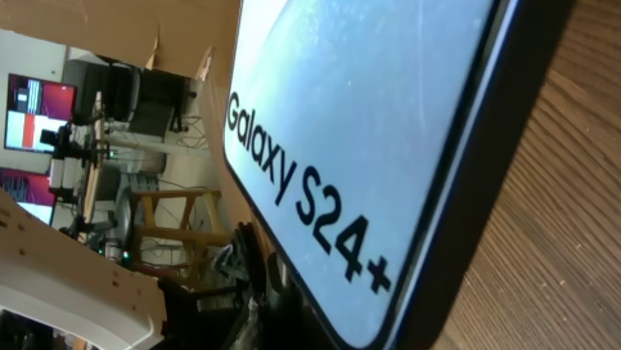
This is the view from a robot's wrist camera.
As the crow flies, pixel [241, 88] to the phone seen at [387, 110] is 5 cm.
The distance from the camera to the phone seen at [387, 110] is 5 cm.
The distance separating pixel [144, 306] and pixel [53, 193] is roughly 251 cm.
The distance from the camera to pixel [517, 331] is 26 cm.
The vector from pixel [271, 124] to pixel [138, 223] has a length of 225 cm.
The distance from the camera to pixel [241, 88] is 9 cm.
In the real scene, pixel [517, 331] and pixel [17, 279] are separated by 34 cm, point to point.
The distance from the camera to pixel [17, 279] minus the distance to pixel [271, 124] comes out to 21 cm.
